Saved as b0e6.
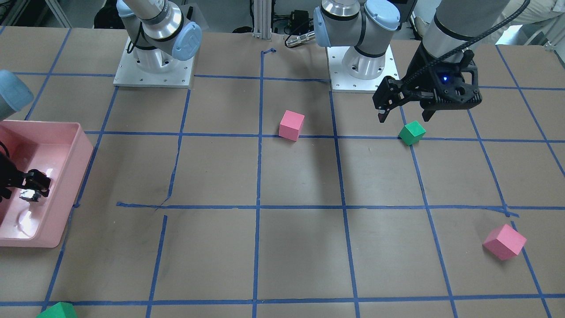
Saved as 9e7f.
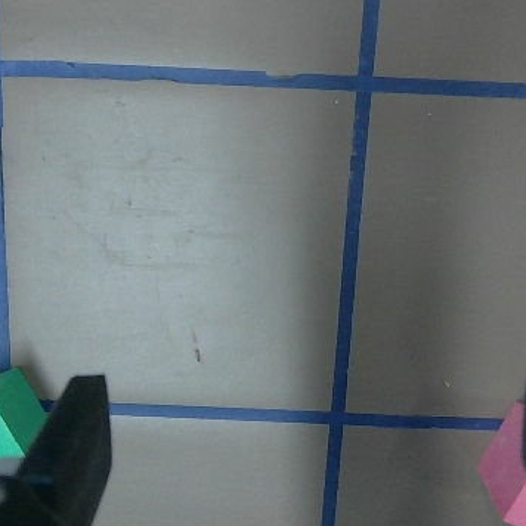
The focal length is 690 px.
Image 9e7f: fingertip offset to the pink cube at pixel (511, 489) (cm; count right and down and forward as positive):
14.6, 19.9, 26.7
